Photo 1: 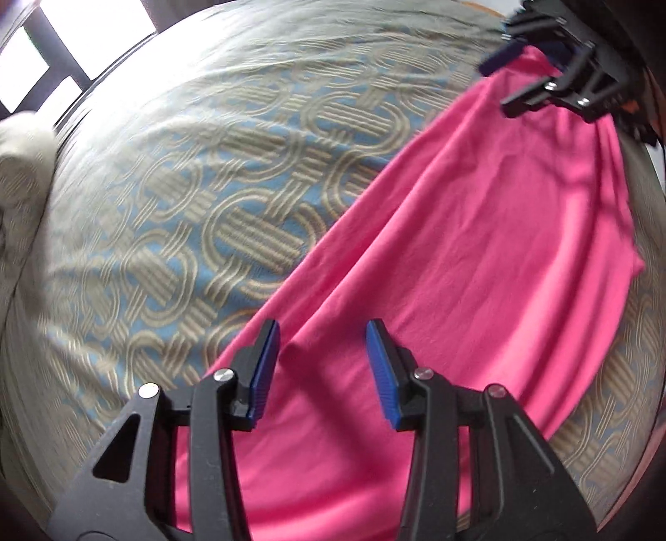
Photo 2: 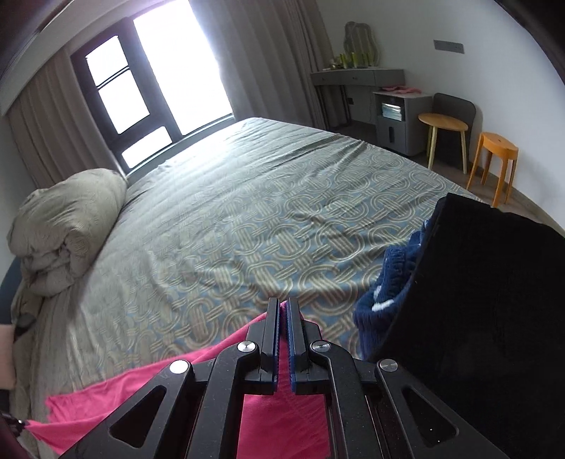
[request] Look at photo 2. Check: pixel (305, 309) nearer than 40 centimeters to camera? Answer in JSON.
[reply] {"estimate": true}
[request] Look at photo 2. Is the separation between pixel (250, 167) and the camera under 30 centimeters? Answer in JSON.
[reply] {"estimate": false}
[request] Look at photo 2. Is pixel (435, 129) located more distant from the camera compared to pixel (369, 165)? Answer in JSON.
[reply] {"estimate": true}
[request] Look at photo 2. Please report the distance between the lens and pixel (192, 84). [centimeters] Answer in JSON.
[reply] {"estimate_cm": 164.0}
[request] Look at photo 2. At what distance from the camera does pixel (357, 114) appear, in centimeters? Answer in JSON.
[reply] {"estimate_cm": 212.7}
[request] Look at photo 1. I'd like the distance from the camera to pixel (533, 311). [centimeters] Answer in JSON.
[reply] {"estimate_cm": 10.4}
